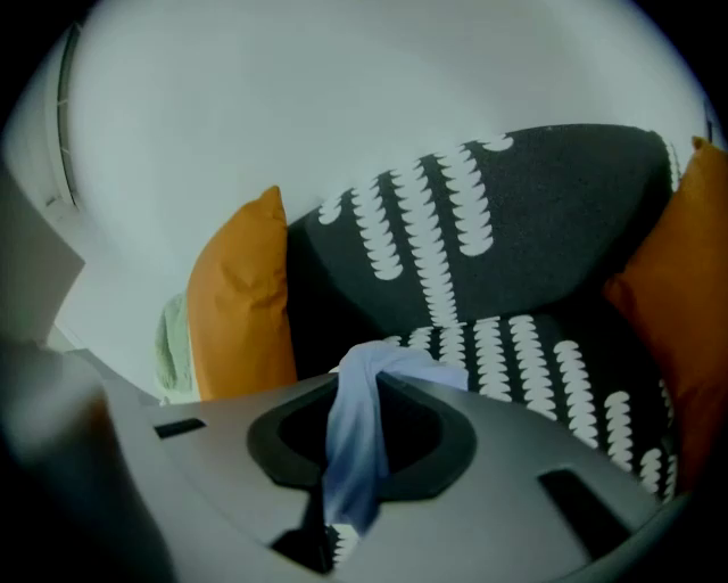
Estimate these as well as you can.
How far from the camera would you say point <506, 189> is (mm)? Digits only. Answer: 147
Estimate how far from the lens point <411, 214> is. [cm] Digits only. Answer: 19.7
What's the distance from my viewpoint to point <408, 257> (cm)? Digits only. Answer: 22.6
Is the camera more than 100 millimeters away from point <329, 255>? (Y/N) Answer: Y
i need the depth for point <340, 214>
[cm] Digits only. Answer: 22.5
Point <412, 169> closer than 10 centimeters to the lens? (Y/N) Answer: N
